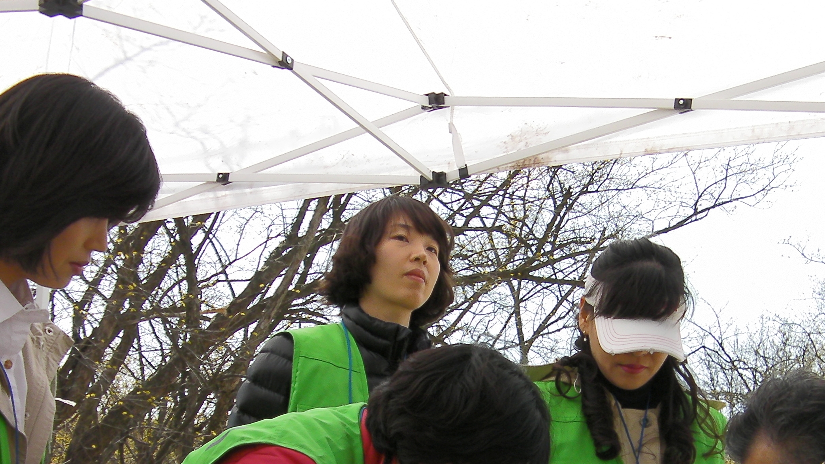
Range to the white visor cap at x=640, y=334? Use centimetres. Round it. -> 253 cm
